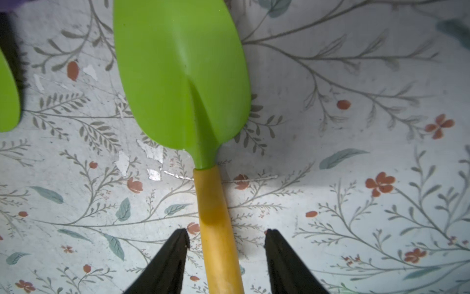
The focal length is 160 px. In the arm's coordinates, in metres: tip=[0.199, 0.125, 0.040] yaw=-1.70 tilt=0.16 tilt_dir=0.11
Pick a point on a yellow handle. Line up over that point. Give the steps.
Yellow handle: at (219, 248)
Going straight down, the gripper lands at: (230, 199)
Offset right in the picture ≈ -0.007 m
Offset up in the picture ≈ -0.020 m
Picture right, in the arm's axes = (cos(yaw), sin(yaw)) = (cos(-1.70), sin(-1.70)) = (-0.129, -0.992)
Picture up, in the arm's axes = (-sin(yaw), cos(yaw)) = (0.992, -0.129)
Move = offset right * picture right + offset up * picture up = -0.007 * (-0.129, -0.992) + (-0.020) * (0.992, -0.129) = (-0.019, 0.010) m
Target = tip + move = (0.199, 0.125) + (-0.019, 0.010) = (0.180, 0.135) m
Length of the move = sqrt((-0.019)^2 + 0.010^2) = 0.021 m
Lined up already (within 0.02 m)? 0.021 >= 0.02, so no
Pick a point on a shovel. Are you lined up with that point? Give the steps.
Shovel: at (183, 70)
Going straight down, the gripper lands at: (230, 199)
Offset right in the picture ≈ -0.027 m
Offset up in the picture ≈ 0.086 m
Picture right, in the arm's axes = (cos(yaw), sin(yaw)) = (cos(-1.70), sin(-1.70)) = (-0.129, -0.992)
Picture up, in the arm's axes = (-sin(yaw), cos(yaw)) = (0.992, -0.129)
Move = offset right * picture right + offset up * picture up = -0.027 * (-0.129, -0.992) + 0.086 * (0.992, -0.129) = (0.089, 0.016) m
Target = tip + move = (0.199, 0.125) + (0.089, 0.016) = (0.288, 0.141) m
Length of the move = sqrt(0.089^2 + 0.016^2) = 0.090 m
Lined up (within 0.02 m)? 0.090 >= 0.02, so no
